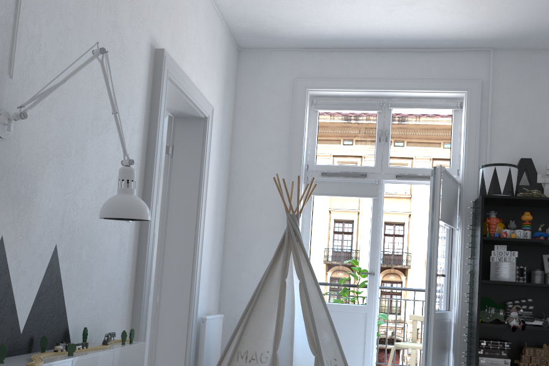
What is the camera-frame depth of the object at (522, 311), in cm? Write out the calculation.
Edge pixels: (505, 311), (533, 311)
True span parallel to the image plane ≈ 20.4 cm
Span in the image = 533 − 505 = 28 px
Focal length ≈ 550 px
Depth = focal length × true span / span in the image = 550 × 20.4 / 28 = 400.7 cm
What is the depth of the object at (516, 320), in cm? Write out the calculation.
Edge pixels: (514, 305), (514, 332)
True span parallel to the image plane ≈ 18.4 cm
Span in the image = 332 − 305 = 27 px
Depth = focal length × true span / span in the image = 550 × 18.4 / 27 = 374.8 cm
